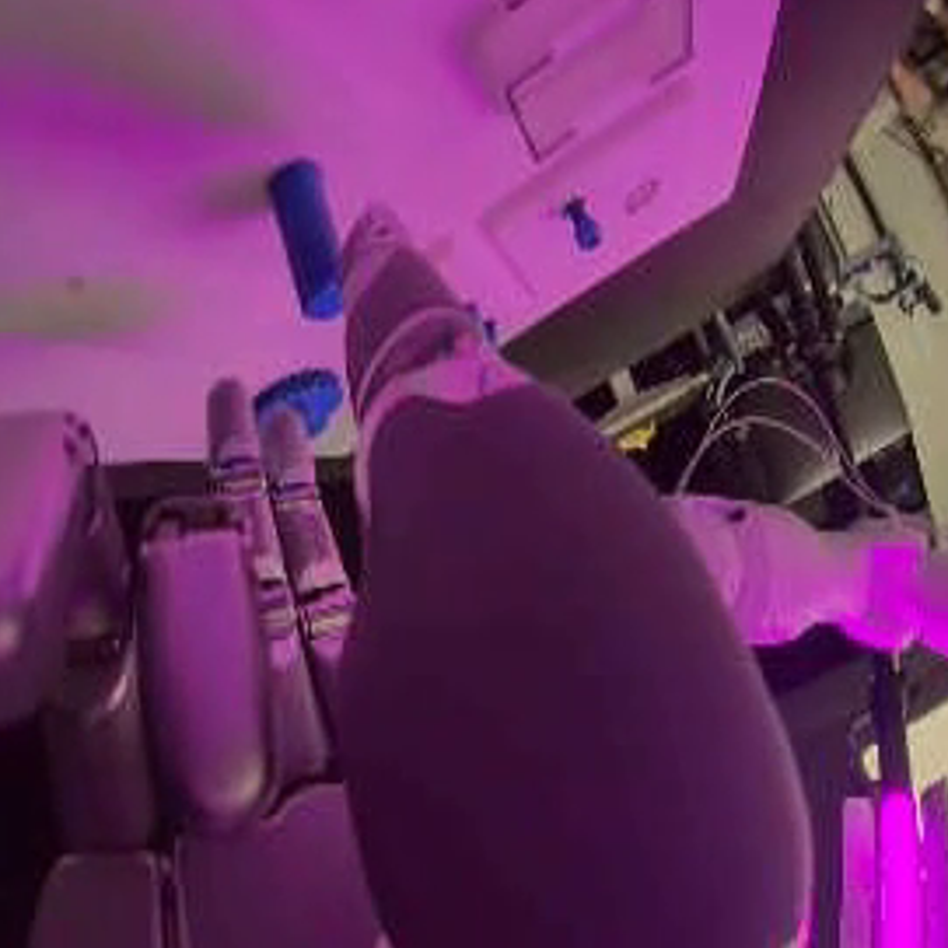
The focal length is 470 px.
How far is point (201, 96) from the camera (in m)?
0.099
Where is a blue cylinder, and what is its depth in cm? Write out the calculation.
Position in the image: (295, 187)
Opposite edges: (290, 165), (328, 315)
Size in the image = √((328 − 290)² + (315 − 165)²) = 155 px
True size ≈ 4.2 cm
Depth = focal length × true size ÷ size in the image = 470 × 4.2 ÷ 155 = 12.7 cm
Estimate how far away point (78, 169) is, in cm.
9.5
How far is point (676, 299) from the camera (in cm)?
46.3
